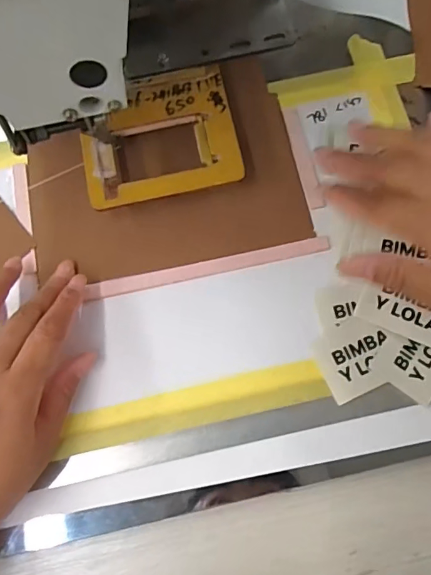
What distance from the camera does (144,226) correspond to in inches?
12.66

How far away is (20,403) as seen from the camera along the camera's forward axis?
0.24 meters

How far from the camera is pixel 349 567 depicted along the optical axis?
266 mm

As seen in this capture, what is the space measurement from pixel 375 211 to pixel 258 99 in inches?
6.02

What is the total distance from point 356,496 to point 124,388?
15.8 cm

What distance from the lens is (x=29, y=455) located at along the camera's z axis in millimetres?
252

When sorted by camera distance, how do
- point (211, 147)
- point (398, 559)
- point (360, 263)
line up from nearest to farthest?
point (360, 263), point (398, 559), point (211, 147)

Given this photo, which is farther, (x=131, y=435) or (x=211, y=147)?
(x=211, y=147)

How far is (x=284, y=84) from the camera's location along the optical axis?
0.35m

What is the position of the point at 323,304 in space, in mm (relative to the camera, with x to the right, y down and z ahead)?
(70, 11, 295)

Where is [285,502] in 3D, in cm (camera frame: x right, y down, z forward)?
(4.4, 13.3, 27.9)

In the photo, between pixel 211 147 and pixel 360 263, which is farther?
pixel 211 147

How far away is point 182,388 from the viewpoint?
283 millimetres

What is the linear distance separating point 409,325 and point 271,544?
0.522ft

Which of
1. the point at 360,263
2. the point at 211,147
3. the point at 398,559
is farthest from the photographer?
the point at 211,147

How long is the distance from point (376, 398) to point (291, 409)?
5.1 centimetres

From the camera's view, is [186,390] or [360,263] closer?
[360,263]

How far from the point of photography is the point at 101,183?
0.31 metres

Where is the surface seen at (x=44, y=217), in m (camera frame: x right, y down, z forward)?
(-0.122, -0.050, 0.328)

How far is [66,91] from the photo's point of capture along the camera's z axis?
0.24m

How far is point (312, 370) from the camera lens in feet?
0.93

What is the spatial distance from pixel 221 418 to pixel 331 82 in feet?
0.86

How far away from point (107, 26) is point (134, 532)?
0.28m
